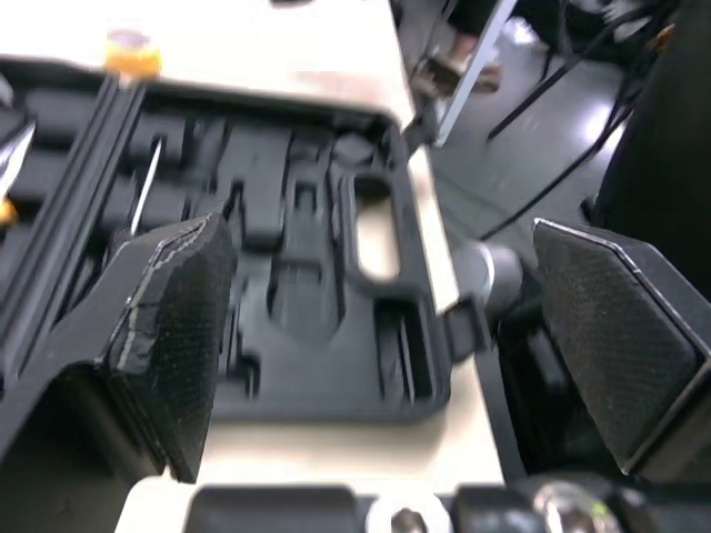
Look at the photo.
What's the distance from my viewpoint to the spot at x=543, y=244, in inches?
The spot at x=543, y=244 sits about 3.9 in away.

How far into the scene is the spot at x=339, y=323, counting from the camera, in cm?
That's 24.1 cm.

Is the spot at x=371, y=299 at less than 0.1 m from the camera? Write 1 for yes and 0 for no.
0

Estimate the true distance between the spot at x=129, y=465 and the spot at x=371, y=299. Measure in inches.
The distance is about 7.5 in.

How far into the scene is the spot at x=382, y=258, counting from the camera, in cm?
Around 28.3 cm.

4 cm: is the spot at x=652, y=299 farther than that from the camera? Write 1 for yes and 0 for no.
1

